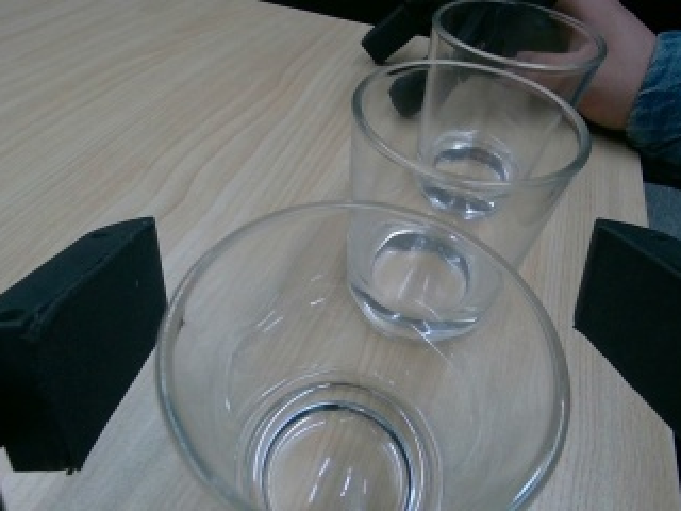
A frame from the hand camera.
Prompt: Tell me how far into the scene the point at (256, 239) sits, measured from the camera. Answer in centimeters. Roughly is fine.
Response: 11 centimeters

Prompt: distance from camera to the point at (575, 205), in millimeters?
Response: 253 millimeters

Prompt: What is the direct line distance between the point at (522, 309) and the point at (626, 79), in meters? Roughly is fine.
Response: 0.25 meters

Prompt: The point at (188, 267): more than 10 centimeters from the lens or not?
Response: yes

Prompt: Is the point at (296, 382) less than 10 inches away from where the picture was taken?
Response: yes

